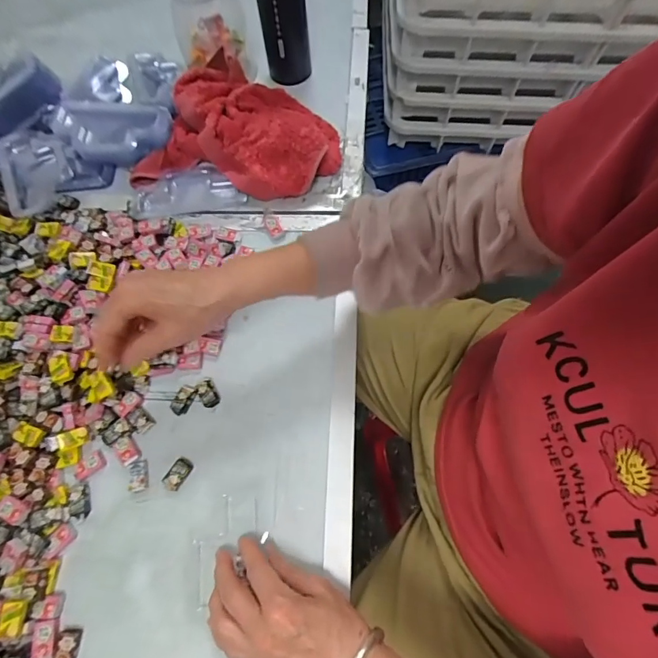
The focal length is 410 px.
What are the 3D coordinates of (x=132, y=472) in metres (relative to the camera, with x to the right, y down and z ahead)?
(-0.187, 0.136, 0.392)

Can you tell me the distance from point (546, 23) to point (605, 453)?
0.672 metres

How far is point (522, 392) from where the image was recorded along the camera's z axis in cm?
26.5

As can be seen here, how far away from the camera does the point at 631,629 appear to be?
0.198 meters

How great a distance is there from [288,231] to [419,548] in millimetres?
392

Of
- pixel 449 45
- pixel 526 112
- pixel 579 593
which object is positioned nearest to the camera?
pixel 579 593

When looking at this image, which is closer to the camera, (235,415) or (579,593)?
(579,593)

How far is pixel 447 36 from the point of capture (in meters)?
0.631

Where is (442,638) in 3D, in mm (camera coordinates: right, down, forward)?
(107, 294, 392)

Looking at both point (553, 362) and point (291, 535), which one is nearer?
point (553, 362)

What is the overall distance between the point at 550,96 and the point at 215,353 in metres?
0.721

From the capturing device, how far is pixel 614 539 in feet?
0.672

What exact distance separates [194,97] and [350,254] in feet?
1.129

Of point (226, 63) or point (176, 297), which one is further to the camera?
point (226, 63)

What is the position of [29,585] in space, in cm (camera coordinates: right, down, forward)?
(-25.4, 21.7, 35.0)

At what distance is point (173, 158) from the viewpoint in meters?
0.535

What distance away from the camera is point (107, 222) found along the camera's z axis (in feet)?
1.662

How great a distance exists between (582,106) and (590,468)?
0.197 metres

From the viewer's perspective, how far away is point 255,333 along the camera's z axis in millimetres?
442

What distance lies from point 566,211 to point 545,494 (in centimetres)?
16.7

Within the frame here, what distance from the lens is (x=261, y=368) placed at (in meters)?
0.432

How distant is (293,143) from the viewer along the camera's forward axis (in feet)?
1.607

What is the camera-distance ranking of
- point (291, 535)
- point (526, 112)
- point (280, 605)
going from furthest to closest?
point (526, 112) > point (291, 535) > point (280, 605)
